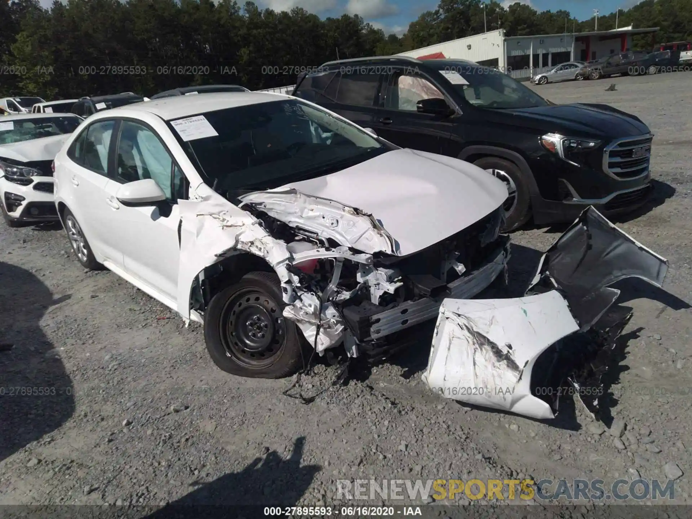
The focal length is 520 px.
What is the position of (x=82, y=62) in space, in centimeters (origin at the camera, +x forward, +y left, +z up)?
(4278, 2172, 1623)

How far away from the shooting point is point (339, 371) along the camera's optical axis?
354 centimetres

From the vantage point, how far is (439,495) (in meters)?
2.54

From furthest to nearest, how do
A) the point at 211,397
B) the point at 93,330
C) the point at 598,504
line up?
the point at 93,330, the point at 211,397, the point at 598,504

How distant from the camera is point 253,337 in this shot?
11.4 ft

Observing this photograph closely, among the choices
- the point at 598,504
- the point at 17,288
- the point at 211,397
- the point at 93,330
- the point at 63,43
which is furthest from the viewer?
the point at 63,43

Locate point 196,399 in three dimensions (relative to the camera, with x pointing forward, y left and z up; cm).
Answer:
(345, 100, -93)

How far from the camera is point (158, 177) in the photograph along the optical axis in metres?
3.94

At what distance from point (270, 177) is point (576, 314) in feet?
7.30

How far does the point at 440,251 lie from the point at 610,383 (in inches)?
51.9

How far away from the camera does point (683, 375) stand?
3.18 meters

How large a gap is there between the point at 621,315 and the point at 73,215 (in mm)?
5136

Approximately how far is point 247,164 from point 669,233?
430cm

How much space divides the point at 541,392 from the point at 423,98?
430 cm

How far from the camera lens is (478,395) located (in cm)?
277

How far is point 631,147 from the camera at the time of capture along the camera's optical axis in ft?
17.4

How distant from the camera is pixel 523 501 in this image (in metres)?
2.47

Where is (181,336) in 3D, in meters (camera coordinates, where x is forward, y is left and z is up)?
(4.29, 1.36, -0.64)

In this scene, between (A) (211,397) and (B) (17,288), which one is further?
(B) (17,288)

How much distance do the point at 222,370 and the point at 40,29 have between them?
160 ft

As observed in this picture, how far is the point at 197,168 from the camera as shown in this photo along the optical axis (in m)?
3.64

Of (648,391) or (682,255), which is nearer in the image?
(648,391)

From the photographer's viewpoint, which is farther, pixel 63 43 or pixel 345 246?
pixel 63 43
